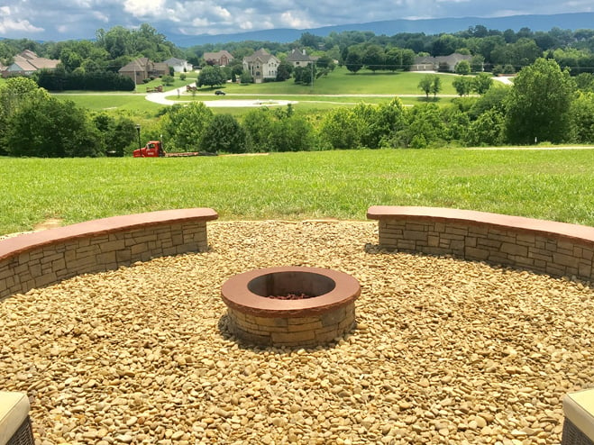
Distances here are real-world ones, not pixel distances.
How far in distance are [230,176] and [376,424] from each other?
38.7 ft

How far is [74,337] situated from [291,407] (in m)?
2.30

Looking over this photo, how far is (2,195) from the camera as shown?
11040mm

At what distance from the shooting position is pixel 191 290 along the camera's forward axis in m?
5.89

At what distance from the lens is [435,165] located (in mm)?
16905

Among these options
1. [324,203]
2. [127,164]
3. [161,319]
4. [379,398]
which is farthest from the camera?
[127,164]

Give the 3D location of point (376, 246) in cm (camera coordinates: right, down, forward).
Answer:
(114, 34, 737)

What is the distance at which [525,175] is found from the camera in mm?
12736

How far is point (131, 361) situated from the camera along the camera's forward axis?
4299mm

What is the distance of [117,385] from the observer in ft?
13.1

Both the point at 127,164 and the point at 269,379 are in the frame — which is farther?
the point at 127,164

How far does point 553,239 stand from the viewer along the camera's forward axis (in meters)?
6.01

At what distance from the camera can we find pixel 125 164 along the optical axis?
19.0 m

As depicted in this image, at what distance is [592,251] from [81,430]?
5.39 metres

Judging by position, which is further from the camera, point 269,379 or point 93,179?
point 93,179

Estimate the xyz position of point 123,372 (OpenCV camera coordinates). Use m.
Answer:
(-1.40, 1.21, 4.14)

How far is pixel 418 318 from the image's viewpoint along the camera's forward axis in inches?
199

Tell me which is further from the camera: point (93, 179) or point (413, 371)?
point (93, 179)

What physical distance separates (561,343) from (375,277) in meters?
2.17

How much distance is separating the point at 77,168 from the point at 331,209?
11842 millimetres

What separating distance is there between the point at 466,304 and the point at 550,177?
320 inches

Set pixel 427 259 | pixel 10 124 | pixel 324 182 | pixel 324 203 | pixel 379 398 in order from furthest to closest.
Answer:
pixel 10 124
pixel 324 182
pixel 324 203
pixel 427 259
pixel 379 398

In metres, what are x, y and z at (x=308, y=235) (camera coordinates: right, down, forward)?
(0.18, 0.20, 7.99)
